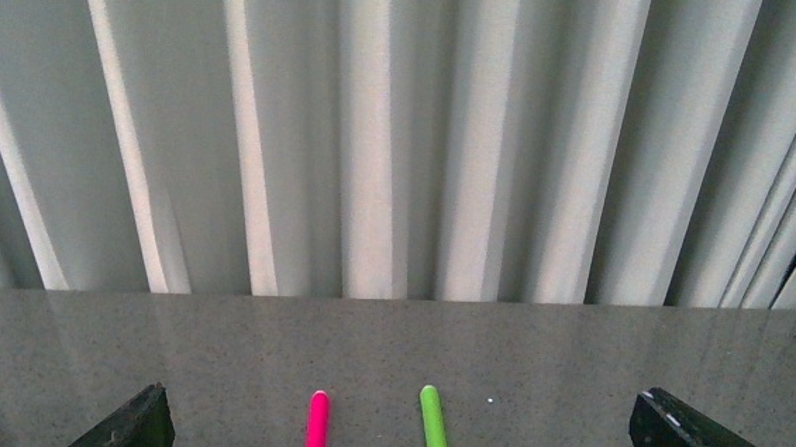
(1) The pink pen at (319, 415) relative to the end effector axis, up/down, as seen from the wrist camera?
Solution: 265 millimeters down
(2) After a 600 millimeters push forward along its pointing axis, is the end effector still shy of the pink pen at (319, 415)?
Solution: Nope
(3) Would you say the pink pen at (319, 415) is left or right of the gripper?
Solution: Left
